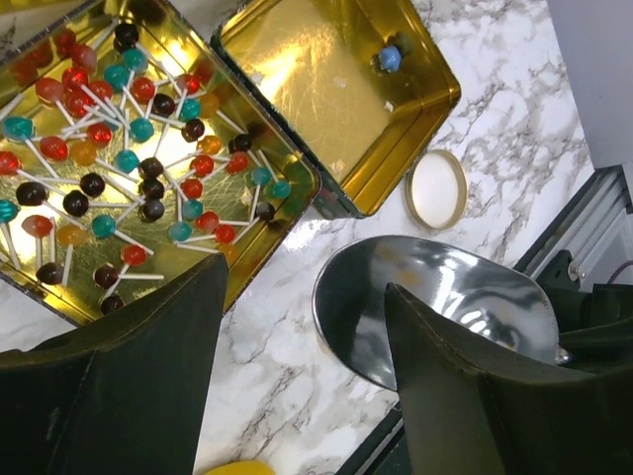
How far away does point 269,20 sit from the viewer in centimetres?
31.2

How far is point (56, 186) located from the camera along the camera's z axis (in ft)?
0.775

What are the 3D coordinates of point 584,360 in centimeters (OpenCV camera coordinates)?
(11.4, 5.1, 16.5)

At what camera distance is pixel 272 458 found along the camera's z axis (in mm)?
325

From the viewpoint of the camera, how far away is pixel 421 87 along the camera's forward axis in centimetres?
38.2

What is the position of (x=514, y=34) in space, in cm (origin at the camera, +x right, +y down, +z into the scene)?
(24.9, -26.5, 48.8)

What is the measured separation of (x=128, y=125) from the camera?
25.1 centimetres

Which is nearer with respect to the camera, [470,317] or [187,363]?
[187,363]

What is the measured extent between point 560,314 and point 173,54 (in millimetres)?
505

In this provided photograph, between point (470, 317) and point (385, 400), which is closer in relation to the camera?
point (470, 317)

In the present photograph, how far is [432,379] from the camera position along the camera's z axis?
0.087 metres

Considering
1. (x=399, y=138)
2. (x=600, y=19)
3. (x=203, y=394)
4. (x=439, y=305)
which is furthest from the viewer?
(x=600, y=19)

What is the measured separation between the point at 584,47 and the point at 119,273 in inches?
26.80

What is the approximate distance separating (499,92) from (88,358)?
0.528 meters

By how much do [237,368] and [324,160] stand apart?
188 mm

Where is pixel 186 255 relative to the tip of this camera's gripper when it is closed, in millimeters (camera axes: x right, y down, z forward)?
(-89, -9, 130)

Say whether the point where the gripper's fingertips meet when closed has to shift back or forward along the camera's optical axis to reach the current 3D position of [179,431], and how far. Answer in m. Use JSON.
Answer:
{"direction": "back", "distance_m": 0.047}

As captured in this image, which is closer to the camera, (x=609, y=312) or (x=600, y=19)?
(x=609, y=312)

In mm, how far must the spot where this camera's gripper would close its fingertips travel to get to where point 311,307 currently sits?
195

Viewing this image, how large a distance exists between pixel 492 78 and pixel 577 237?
28.9 cm

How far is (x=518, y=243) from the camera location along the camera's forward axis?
0.502 m

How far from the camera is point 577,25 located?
0.554 metres

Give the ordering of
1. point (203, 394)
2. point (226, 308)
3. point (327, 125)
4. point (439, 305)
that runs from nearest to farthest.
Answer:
point (203, 394)
point (439, 305)
point (226, 308)
point (327, 125)

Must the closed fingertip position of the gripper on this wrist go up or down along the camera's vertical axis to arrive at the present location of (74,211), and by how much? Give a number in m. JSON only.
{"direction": "up", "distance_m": 0.038}

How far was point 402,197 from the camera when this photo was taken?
1.292 ft

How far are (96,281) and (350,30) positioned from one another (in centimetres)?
29.9

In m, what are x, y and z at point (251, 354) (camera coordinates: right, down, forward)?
(-0.055, 0.091, 0.313)
